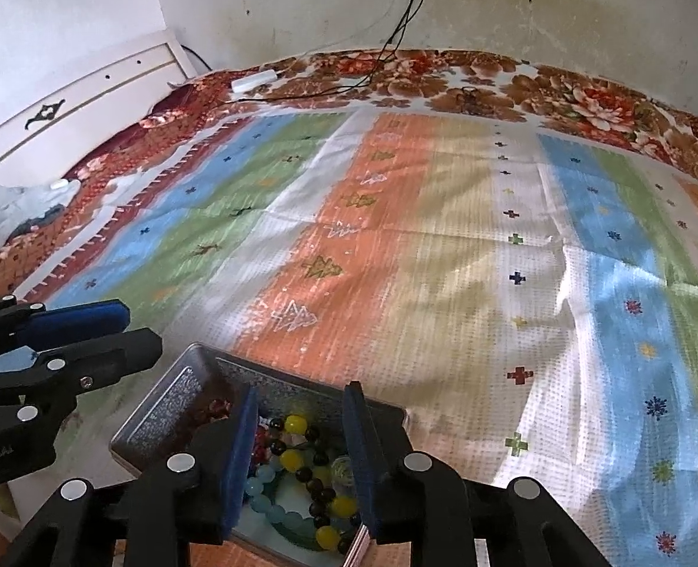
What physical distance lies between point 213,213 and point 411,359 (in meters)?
0.330

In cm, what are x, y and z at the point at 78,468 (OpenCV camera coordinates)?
(-20.1, 13.8, 18.8)

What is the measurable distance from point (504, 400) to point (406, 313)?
11.2cm

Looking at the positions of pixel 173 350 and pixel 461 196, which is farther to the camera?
pixel 461 196

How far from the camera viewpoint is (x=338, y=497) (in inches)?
6.87

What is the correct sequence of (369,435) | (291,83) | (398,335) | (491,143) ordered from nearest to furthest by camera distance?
(369,435) → (398,335) → (491,143) → (291,83)

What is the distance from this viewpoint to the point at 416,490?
0.071 meters

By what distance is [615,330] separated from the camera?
267 millimetres

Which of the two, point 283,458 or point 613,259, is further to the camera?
point 613,259

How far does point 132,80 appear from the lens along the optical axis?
890 millimetres

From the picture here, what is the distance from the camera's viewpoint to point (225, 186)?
20.05 inches

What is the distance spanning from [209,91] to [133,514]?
1163 millimetres

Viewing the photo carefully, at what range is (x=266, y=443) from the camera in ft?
0.677

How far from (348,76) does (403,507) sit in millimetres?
1028

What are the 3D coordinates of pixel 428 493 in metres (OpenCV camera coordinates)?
(0.018, 0.044, 0.067)

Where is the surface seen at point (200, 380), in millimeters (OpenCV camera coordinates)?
(-96, 63, 216)

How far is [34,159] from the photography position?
63.5 centimetres

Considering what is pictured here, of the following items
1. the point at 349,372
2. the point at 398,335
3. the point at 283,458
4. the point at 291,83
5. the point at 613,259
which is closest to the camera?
the point at 283,458

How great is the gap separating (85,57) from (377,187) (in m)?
1.041

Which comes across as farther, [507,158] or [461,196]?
[507,158]

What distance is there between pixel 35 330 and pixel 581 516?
0.320 metres

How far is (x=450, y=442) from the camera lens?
0.677 feet

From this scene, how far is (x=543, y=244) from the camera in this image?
345 mm
